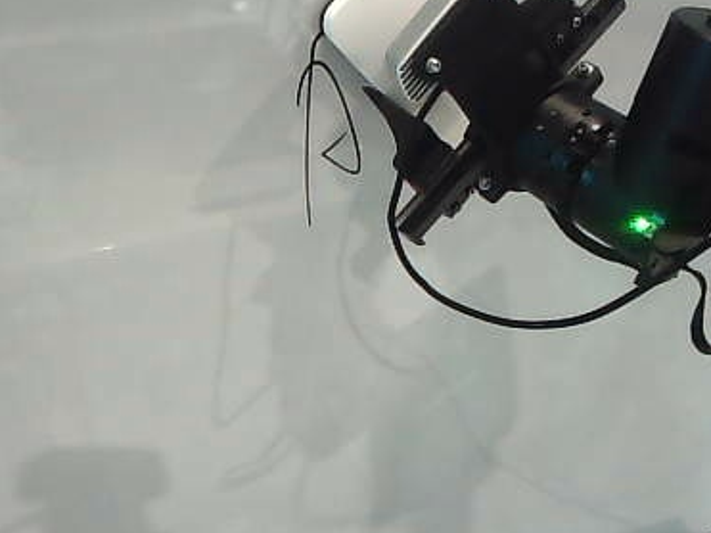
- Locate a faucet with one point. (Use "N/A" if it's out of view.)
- N/A
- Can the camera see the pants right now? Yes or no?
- no
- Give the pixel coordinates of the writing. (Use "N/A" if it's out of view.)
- (322, 137)
